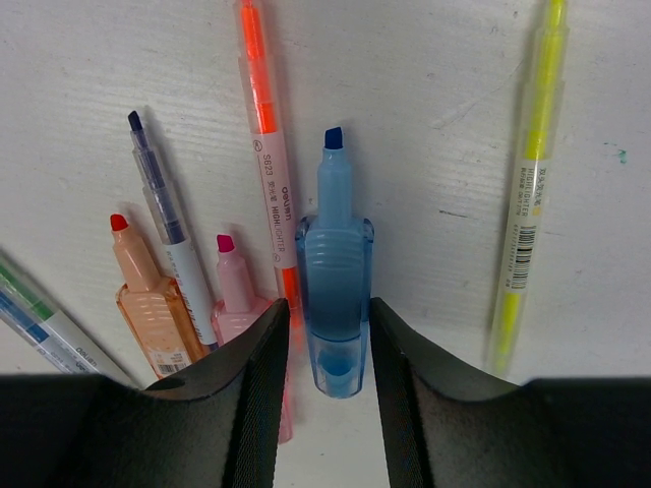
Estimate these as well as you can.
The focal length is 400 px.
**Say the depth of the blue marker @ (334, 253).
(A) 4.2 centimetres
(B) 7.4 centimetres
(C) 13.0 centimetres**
(C) 13.0 centimetres

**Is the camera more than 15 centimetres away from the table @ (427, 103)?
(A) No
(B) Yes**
(A) No

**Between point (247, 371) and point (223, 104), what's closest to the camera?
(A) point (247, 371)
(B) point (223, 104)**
(A) point (247, 371)

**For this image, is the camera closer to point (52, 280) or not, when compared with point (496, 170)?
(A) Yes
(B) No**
(B) No

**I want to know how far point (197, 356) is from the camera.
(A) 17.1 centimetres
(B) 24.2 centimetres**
(A) 17.1 centimetres

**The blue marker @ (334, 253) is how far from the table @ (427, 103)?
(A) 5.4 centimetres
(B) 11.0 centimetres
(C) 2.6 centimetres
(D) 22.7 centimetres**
(A) 5.4 centimetres

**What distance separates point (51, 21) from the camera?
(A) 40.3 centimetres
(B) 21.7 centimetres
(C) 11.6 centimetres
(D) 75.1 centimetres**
(C) 11.6 centimetres

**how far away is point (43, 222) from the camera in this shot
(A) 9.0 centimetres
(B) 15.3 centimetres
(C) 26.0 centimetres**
(B) 15.3 centimetres

